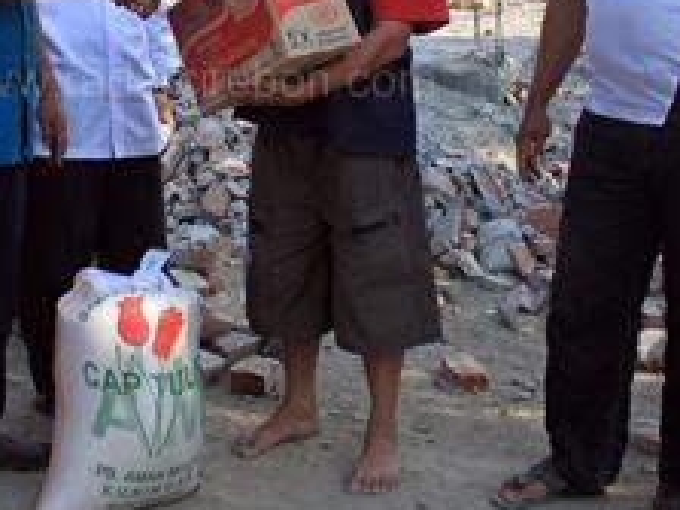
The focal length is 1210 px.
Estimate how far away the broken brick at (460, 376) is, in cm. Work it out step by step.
Opposite edges: (437, 366), (490, 380)
Actual size ≈ 19.9 cm
Apparent size = √((490 - 437)² + (380 - 366)²) = 55 px
Distance from the camera = focal length × actual size / apparent size = 1210 × 19.9 / 55 = 437.8 cm
